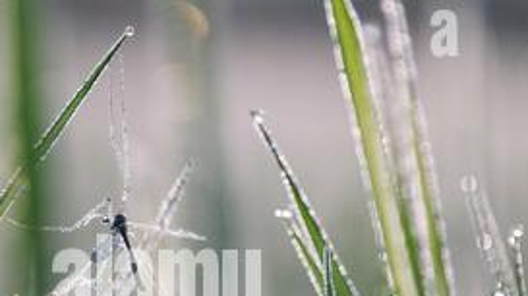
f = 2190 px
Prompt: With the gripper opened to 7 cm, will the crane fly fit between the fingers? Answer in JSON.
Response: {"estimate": true}

